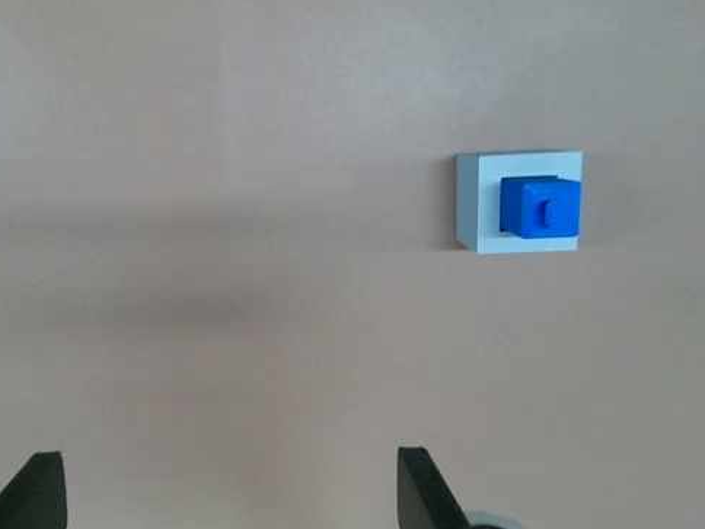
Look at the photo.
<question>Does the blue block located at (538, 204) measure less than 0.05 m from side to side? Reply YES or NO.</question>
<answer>NO</answer>
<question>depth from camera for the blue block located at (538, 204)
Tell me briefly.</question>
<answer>Approximately 0.462 m.</answer>
